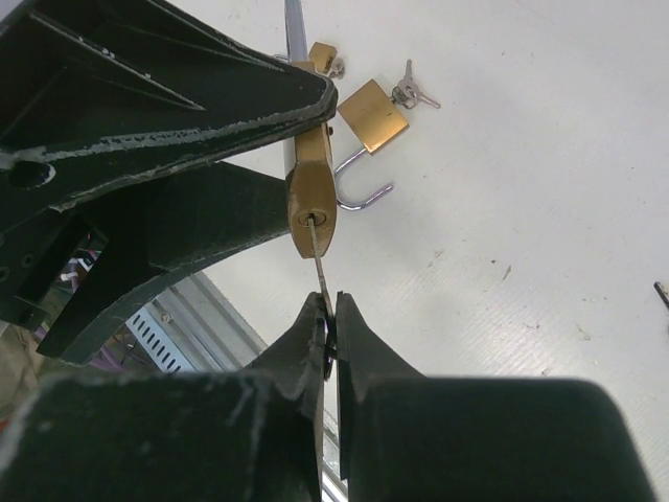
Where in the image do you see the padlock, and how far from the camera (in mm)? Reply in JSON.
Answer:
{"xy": [312, 200], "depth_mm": 127}

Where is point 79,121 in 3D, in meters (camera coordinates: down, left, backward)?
(-0.035, 0.069, -0.108)

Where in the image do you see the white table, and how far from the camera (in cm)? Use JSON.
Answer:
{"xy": [544, 209], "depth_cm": 38.7}

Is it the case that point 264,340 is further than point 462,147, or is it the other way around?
point 264,340

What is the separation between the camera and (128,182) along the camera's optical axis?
0.365 ft

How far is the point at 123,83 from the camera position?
11.2 centimetres

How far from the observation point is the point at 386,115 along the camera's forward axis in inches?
16.70

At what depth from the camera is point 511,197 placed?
0.40 metres

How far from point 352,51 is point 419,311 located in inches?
11.69

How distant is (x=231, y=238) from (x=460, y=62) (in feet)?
1.19

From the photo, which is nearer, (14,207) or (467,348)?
(14,207)

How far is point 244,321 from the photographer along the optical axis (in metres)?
0.47

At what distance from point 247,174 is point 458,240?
0.928 feet

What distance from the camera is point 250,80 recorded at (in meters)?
0.12

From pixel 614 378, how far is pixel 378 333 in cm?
21.6

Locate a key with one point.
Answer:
(320, 274)

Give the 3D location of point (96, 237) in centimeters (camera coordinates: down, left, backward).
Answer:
(-0.7, 10.0, -16.9)

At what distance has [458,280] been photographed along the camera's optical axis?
1.331 feet

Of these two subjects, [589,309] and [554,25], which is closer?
[589,309]

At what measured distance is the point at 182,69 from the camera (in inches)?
4.62
